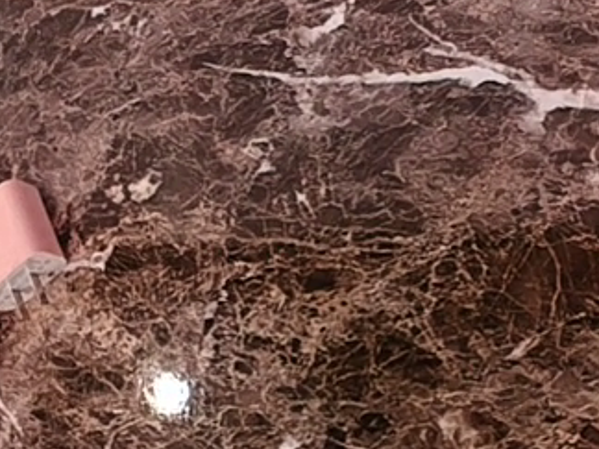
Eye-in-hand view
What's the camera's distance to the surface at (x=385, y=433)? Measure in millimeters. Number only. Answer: 218
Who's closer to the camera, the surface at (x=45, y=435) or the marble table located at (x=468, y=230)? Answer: marble table located at (x=468, y=230)
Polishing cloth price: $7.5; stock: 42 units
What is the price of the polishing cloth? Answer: The polishing cloth costs $7.5.
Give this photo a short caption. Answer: Veined brown marble surface
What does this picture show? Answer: It shows a brown marble-patterned surface with pale veins, a bright spot of reflected light, and part of a pink and whitish object at the left edge.
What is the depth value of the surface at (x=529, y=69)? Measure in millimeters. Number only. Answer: 236
